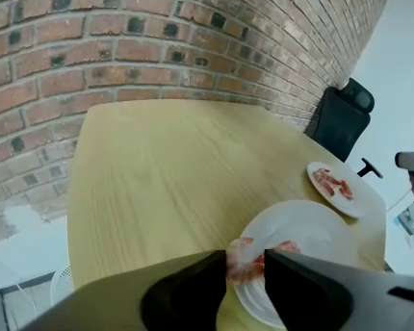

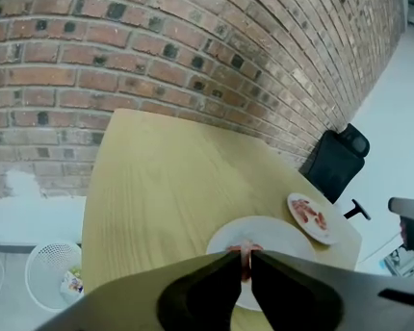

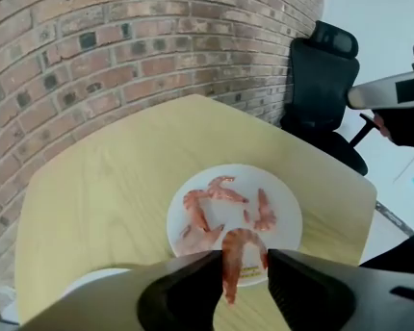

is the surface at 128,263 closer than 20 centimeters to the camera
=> yes
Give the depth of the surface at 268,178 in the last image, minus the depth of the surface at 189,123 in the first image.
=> -13.3 centimeters
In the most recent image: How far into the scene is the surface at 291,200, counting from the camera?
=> 15.3 centimeters
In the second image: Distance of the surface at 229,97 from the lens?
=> 51.3 centimeters
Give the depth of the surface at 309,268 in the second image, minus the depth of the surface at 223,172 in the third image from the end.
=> -15.6 centimeters
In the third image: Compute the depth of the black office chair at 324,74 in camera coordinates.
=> 64.2 centimeters
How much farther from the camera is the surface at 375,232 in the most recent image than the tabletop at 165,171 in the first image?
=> 39.4 centimeters
